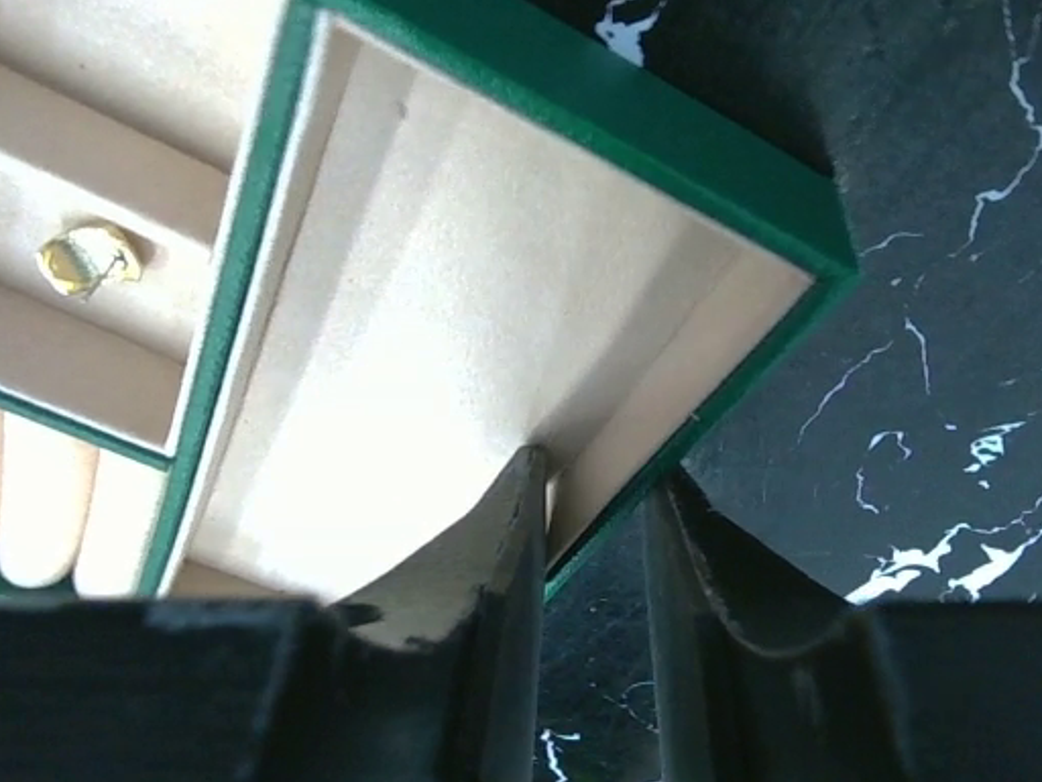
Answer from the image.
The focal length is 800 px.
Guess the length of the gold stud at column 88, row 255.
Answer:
The span of the gold stud at column 88, row 255 along its longest direction is 14 millimetres.
